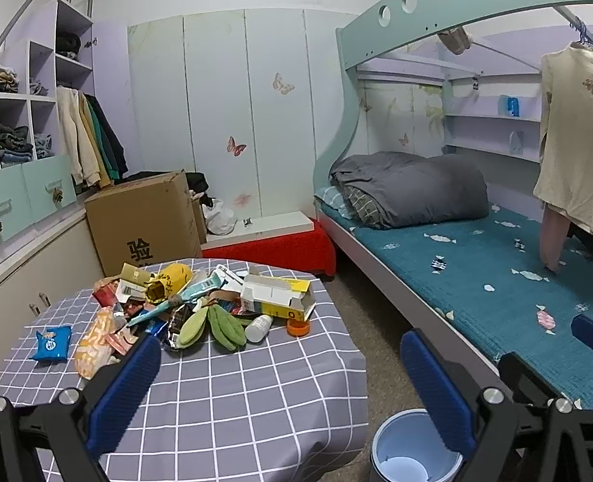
### How far back from the lens is the point at (x=197, y=52), in m?
about 1.526 m

### How far is the point at (x=398, y=402) to the orange cap at (x=299, y=326), in m?
about 0.887 m

### Any empty light-blue bin in view?
yes

### For this photo, is the point at (x=206, y=473) or the grey checked cloth at (x=229, y=409) closer to the camera?
the point at (x=206, y=473)

### Point to a blue packet, then give the depth in m.
(x=50, y=345), 0.317 m

